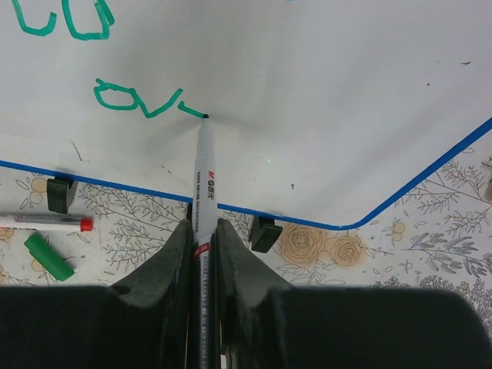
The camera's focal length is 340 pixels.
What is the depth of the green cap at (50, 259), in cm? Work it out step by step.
Physical span ≈ 4.1 cm
Edge pixels: (29, 237), (67, 278)
Apparent span = √((67 − 29)² + (278 − 237)²) = 56 px
Depth = focal length × physical span / apparent span = 340 × 4.1 / 56 = 24.9 cm
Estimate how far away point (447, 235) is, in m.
0.30
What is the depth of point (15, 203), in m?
0.25
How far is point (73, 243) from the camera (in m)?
0.26
